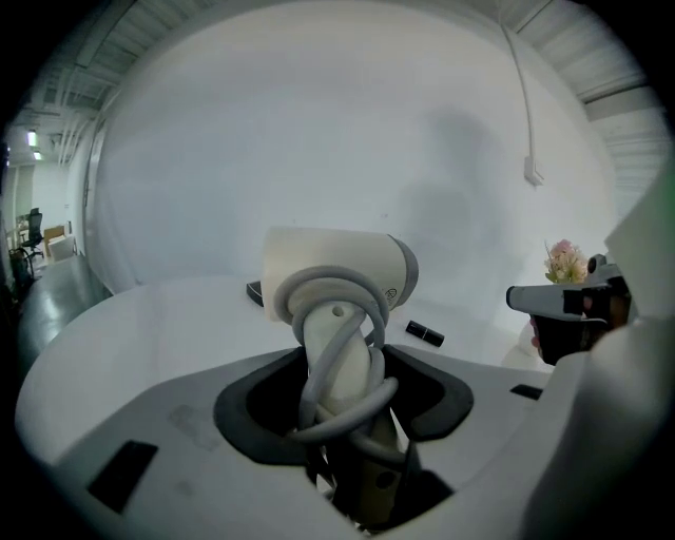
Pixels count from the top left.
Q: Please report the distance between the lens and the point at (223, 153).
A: 37 cm or so.
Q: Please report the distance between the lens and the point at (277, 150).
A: 36 cm or so.
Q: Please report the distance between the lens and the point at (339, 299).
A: 10 cm or so.
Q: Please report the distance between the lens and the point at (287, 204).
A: 40 cm or so.
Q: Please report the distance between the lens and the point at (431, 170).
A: 36 cm or so.
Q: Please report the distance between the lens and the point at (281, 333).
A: 21 cm or so.
